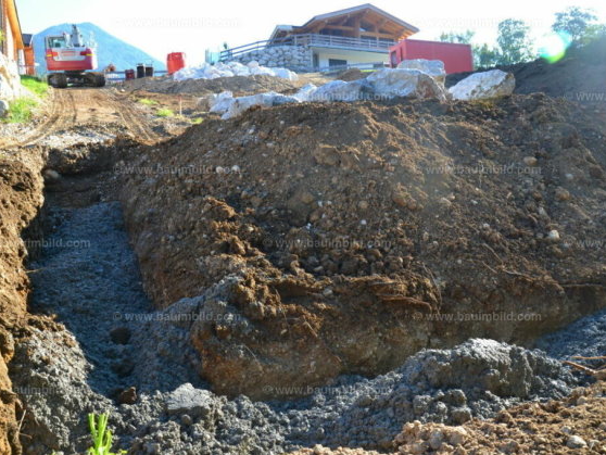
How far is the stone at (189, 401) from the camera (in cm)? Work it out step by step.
Opposite edges: (166, 400), (212, 400)
Real size ≈ 31.9 cm
Apparent size = 212 − 166 = 46 px
Focal length ≈ 620 px
Distance = focal length × real size ÷ apparent size = 620 × 31.9 ÷ 46 = 430.0 cm
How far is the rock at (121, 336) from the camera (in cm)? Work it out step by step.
Opposite edges: (109, 335), (131, 335)
Real size ≈ 18.6 cm
Apparent size = 131 − 109 = 22 px
Distance = focal length × real size ÷ apparent size = 620 × 18.6 ÷ 22 = 524.2 cm
